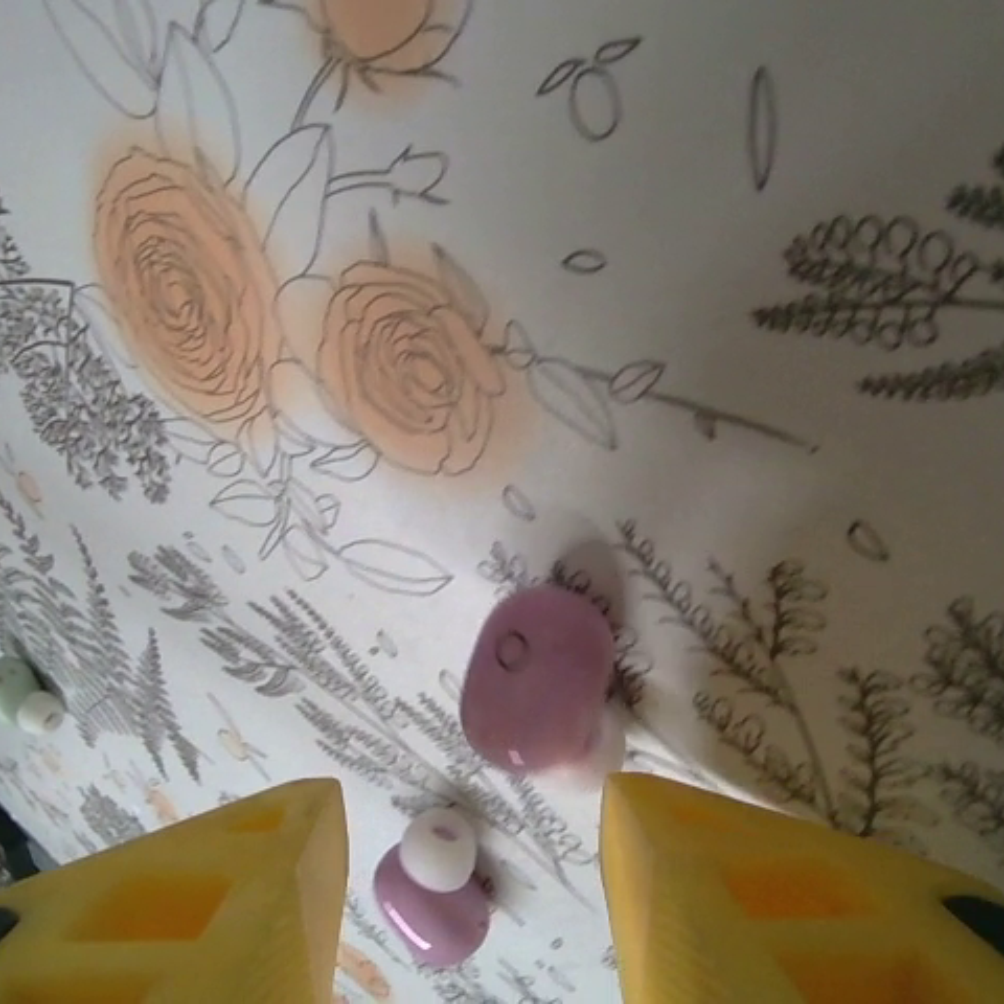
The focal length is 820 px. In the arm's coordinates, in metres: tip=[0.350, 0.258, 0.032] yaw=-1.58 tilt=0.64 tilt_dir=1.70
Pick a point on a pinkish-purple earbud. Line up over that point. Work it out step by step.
Pinkish-purple earbud: pixel (534, 710)
Where the gripper would land: (560, 714)
Error right in the image: about 0.004 m
Error up in the image: about 0.015 m
Image right, in the arm's axes = (cos(yaw), sin(yaw)) = (cos(-1.58), sin(-1.58)) = (-0.009, -1.000)
Image up, in the arm's axes = (-sin(yaw), cos(yaw)) = (1.000, -0.009)
Move = error right * image right + error up * image up = 0.004 * (-0.009, -1.000) + 0.015 * (1.000, -0.009) = (0.015, -0.004) m
Goal = tip + move = (0.350, 0.258) + (0.015, -0.004) = (0.365, 0.254) m
Length of the move = sqrt(0.015^2 + (-0.004)^2) = 0.016 m
Lined up before moving (within 0.02 m)? 0.016 < 0.02, so yes
